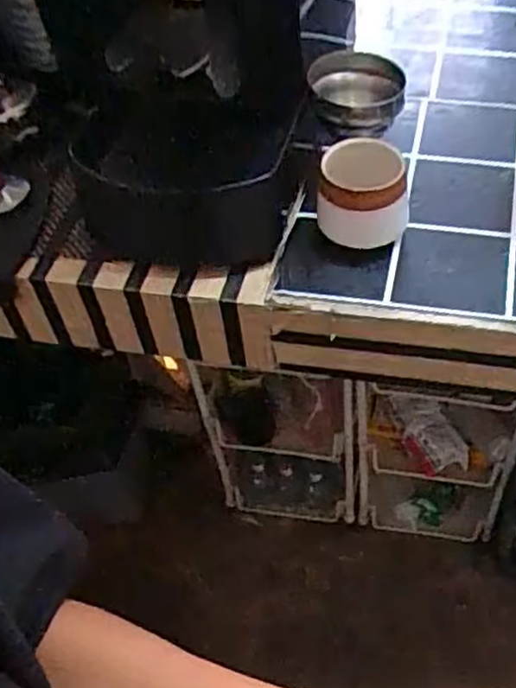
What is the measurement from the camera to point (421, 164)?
670mm

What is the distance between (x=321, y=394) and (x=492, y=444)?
324 mm

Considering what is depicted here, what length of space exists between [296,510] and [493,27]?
3.122 feet

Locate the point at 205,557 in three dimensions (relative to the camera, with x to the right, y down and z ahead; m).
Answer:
(-0.115, 0.480, 1.498)

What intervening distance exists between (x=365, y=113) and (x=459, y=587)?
106.8cm

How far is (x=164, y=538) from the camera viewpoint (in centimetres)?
152.1

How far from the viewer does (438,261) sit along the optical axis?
60.0 cm

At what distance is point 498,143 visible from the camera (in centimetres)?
69.3

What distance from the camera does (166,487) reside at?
153.6cm

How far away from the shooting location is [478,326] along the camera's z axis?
1.791 ft

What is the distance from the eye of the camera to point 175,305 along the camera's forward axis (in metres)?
0.61

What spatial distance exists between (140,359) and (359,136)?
104.0cm

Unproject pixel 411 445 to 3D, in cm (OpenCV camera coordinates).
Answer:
(28.8, 19.3, 124.1)

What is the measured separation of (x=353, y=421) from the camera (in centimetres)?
127.1

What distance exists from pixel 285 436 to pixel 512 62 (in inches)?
30.01

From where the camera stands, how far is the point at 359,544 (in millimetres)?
1419

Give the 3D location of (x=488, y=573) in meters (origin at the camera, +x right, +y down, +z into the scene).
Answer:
(0.483, 0.482, 1.328)
